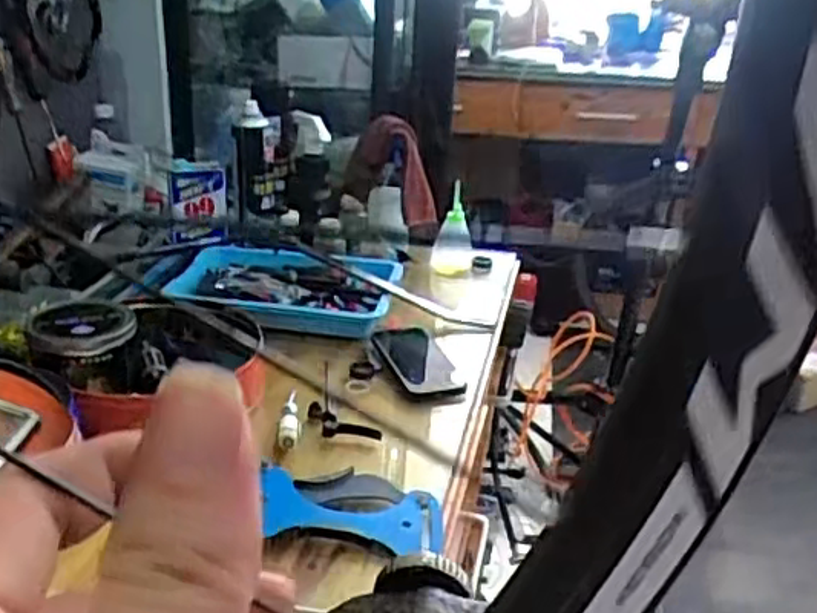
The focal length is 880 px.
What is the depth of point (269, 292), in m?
1.210
